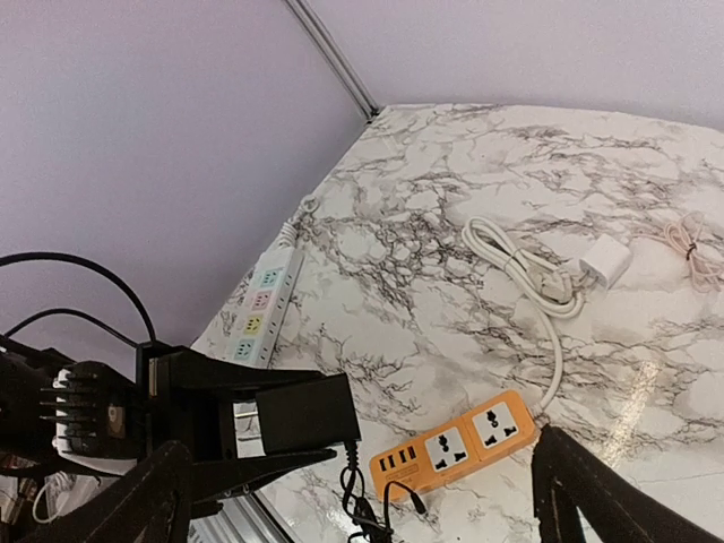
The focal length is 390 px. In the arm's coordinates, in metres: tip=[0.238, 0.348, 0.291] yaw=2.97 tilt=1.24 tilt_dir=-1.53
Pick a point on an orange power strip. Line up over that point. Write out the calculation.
Orange power strip: pixel (464, 446)
Spot straight below the gripper: (522, 512)
Error right in the picture ≈ -0.038 m
Error up in the picture ≈ 0.067 m
Picture right, in the arm's axes = (cos(yaw), sin(yaw)) = (cos(2.97), sin(2.97)) = (-0.985, 0.171)
Picture up, in the arm's axes = (-sin(yaw), cos(yaw)) = (-0.171, -0.985)
Move = error right * picture right + error up * picture up = -0.038 * (-0.985, 0.171) + 0.067 * (-0.171, -0.985) = (0.026, -0.072) m
New position = tip + move = (0.238, 0.348) + (0.026, -0.072) = (0.264, 0.276) m
Distance to move = sqrt(0.026^2 + (-0.072)^2) = 0.077 m
Lined up to begin with (within 0.02 m)? 0.077 >= 0.02, so no
